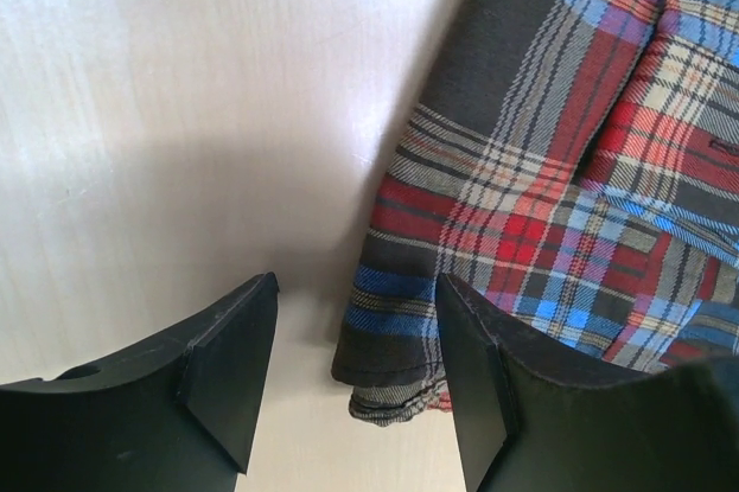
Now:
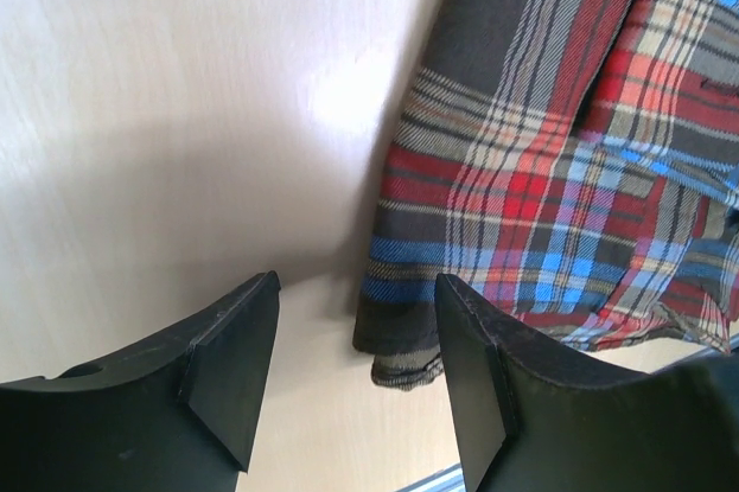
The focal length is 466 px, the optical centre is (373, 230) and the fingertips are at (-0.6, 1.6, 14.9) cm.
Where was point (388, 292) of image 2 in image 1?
[369, 323]
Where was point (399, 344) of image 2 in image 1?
[378, 377]
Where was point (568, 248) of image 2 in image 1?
[564, 297]
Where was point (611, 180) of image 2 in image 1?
[612, 232]
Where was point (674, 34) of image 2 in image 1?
[682, 91]
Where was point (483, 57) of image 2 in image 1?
[481, 98]
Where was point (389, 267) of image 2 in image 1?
[373, 297]
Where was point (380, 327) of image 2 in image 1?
[359, 358]
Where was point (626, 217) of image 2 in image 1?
[626, 271]
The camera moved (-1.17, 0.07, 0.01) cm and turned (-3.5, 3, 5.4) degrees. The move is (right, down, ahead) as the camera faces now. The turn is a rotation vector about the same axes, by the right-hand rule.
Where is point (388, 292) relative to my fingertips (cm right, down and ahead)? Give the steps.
In image 1: (369, 323)
Lens distortion: small
With the camera's turn undone = (369, 323) rotated by (3.5, -3, -5.4) degrees = (352, 295)
Disparity in x = 352 - 388 = -36 px
Pixels from centre = 352 - 373 = -21 px
Depth = (focal length * move right - pixels from centre * move ahead) / disparity = (466 * (-1.17) - (-21) * 0.01) / (-36) = (-545.22 - (-0.21)) / (-36) = -545.01 / (-36) = 15.1 cm
Right of the camera = (x - centre x) * depth / focal length = (388 - 373) * 15.1 / 466 = 0.5 cm
Down from the camera = (y - centre y) * depth / focal length = (292 - 230) * 15.1 / 466 = 2.0 cm
Offset = (right, down, depth) - fingertips = (0.5, 2.0, 15.1) - (-0.6, 1.6, 14.9) = (1.1, 0.4, 0.2) cm
Between the fingers? yes
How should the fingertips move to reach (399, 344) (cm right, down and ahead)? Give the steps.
In image 1: (378, 377)
Lens distortion: small
With the camera's turn undone = (378, 377) rotated by (3.5, -3, -5.4) degrees = (366, 346)
Disparity in x = 366 - 399 = -33 px
Pixels from centre = 366 - 373 = -7 px
Depth = (focal length * move right - pixels from centre * move ahead) / disparity = (466 * (-1.17) - (-7) * 0.01) / (-33) = (-545.22 - (-0.07)) / (-33) = -545.15 / (-33) = 16.5 cm
Right of the camera = (x - centre x) * depth / focal length = (399 - 373) * 16.5 / 466 = 0.9 cm
Down from the camera = (y - centre y) * depth / focal length = (344 - 230) * 16.5 / 466 = 4.0 cm
Offset = (right, down, depth) - fingertips = (0.9, 4.0, 16.5) - (-0.6, 1.6, 14.9) = (1.5, 2.4, 1.6) cm
Between the fingers? no
